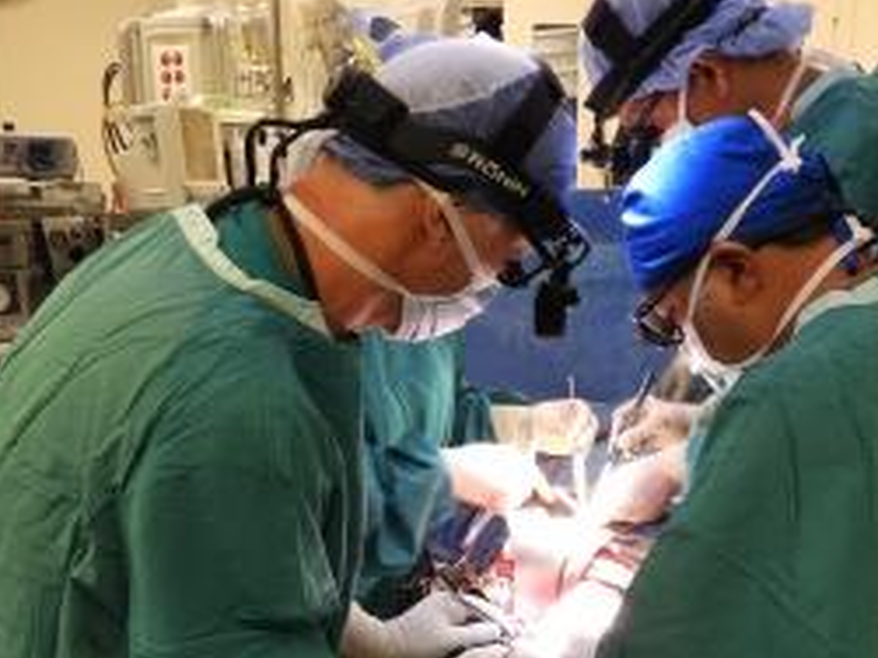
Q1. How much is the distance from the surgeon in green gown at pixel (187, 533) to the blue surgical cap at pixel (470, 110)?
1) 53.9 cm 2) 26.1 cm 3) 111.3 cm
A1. 1

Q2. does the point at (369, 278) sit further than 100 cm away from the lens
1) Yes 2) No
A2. 1

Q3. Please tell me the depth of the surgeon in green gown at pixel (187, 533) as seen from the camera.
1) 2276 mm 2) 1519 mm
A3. 2

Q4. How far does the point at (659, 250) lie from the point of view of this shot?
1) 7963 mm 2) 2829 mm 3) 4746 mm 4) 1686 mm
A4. 4

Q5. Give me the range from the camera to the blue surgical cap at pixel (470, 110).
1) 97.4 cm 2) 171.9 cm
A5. 2

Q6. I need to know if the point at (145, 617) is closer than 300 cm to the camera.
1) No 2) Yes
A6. 2

